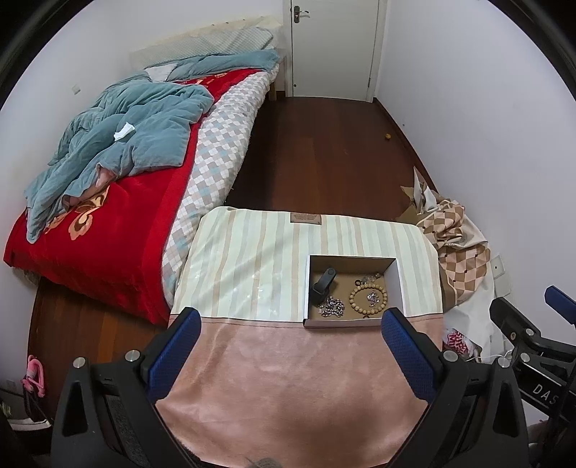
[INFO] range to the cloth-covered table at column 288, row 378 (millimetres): 348
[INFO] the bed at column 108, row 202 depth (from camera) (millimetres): 520
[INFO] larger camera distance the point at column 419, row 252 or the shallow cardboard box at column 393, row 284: point at column 419, row 252
